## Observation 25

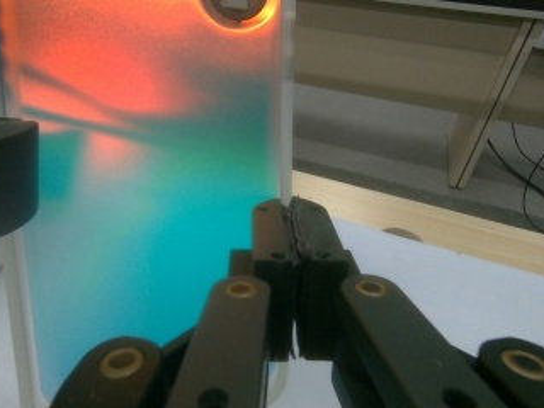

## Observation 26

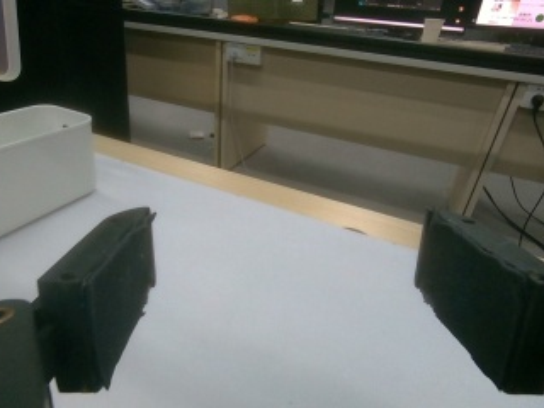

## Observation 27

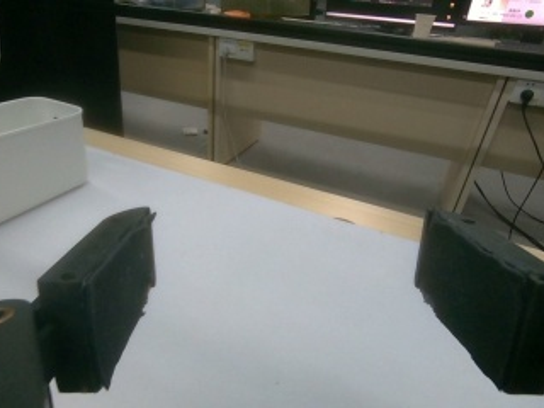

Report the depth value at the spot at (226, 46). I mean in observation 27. I'd say 5.5 feet.
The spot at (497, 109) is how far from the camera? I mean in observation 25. Its depth is about 4.7 feet.
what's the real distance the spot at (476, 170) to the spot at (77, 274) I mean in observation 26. Somewhere around 5.7 feet.
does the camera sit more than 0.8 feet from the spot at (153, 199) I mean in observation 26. yes
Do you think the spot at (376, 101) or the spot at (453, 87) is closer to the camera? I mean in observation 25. Looks like the spot at (453, 87).
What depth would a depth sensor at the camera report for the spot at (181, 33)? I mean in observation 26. Its depth is about 5.4 feet.
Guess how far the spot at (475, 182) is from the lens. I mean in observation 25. Around 5.6 feet.
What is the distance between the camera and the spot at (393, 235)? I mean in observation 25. Somewhere near 1.2 feet.
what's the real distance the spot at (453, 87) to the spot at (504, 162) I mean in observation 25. My estimate is 2.0 feet.
